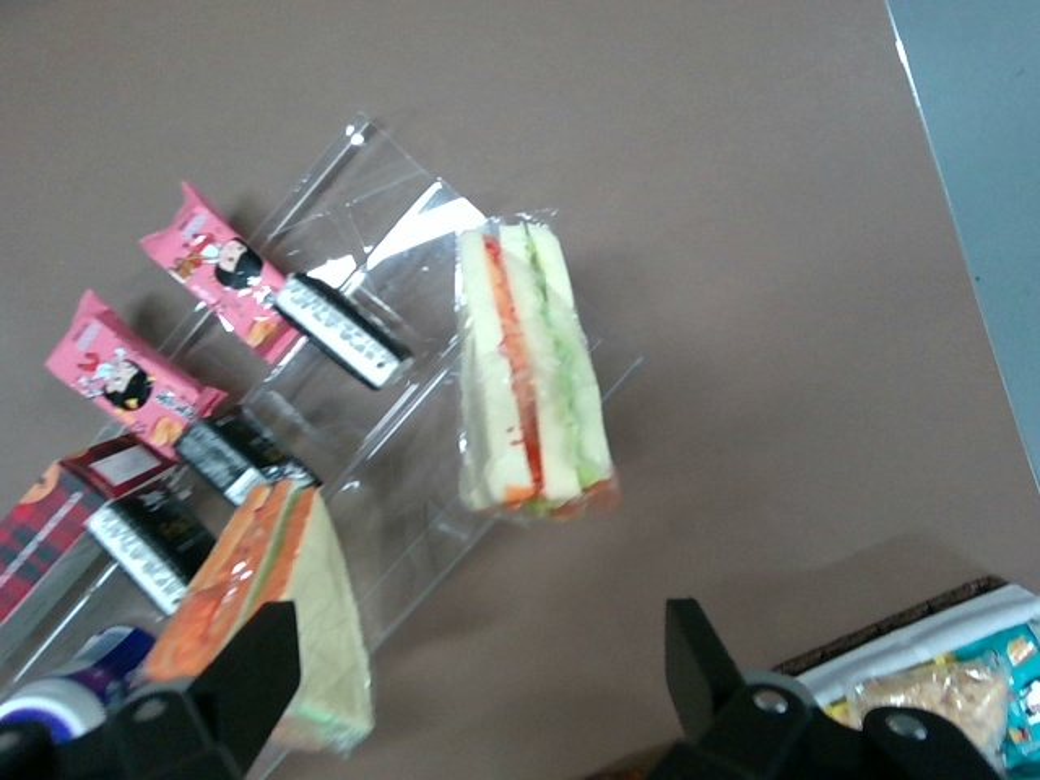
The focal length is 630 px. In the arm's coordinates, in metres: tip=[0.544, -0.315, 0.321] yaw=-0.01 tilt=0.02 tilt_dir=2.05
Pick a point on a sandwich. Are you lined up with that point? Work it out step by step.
Sandwich: pixel (537, 450)
Where the gripper would land: (503, 512)
Offset right in the image ≈ 0.013 m
Offset up in the image ≈ 0.023 m
Image right, in the arm's axes = (cos(yaw), sin(yaw)) = (cos(-0.01), sin(-0.01)) = (1.000, -0.010)
Image up, in the arm's axes = (-sin(yaw), cos(yaw)) = (0.010, 1.000)
Move = offset right × image right + offset up × image up = 0.013 × (1.000, -0.010) + 0.023 × (0.010, 1.000) = (0.013, 0.023) m
New position = tip + move = (0.544, -0.315) + (0.013, 0.023) = (0.557, -0.292) m
Length of the move = √(0.013² + 0.023²) = 0.026 m
Lined up (within 0.02 m)? 0.026 ≥ 0.02, so no
